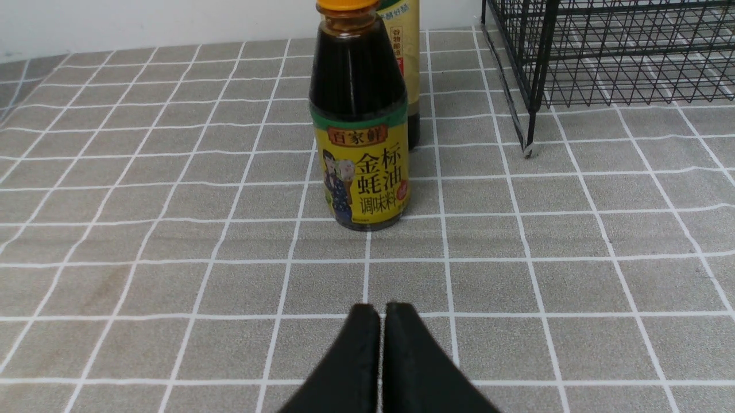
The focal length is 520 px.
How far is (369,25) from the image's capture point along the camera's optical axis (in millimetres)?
251

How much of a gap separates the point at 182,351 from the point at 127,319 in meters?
0.042

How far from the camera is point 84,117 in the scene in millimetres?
455

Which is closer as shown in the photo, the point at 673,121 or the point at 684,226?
the point at 684,226

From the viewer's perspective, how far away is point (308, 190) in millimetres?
358

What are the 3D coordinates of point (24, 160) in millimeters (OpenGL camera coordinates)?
(-271, 41, -408)

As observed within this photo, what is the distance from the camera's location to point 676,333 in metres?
0.258

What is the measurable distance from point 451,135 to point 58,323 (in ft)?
0.933

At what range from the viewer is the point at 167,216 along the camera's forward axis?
13.61 inches

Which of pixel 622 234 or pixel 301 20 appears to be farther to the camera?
pixel 301 20

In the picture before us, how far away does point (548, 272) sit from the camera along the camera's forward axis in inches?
11.47

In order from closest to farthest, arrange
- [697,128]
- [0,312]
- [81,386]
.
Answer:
[81,386]
[0,312]
[697,128]

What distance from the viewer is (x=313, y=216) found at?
33.7cm

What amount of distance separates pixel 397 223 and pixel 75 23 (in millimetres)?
447

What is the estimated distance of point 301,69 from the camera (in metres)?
0.495

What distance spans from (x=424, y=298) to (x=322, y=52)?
139 millimetres

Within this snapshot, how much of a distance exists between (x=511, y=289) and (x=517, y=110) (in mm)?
185

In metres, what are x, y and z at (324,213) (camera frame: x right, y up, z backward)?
(-0.030, 0.000, -0.339)

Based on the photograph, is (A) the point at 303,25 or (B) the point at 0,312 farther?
(A) the point at 303,25

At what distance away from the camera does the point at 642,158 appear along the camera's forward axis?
36.2cm

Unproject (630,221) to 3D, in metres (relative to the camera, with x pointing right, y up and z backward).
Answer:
(0.159, -0.005, -0.317)

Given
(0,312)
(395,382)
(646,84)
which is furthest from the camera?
(646,84)

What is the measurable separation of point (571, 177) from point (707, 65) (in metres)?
0.213
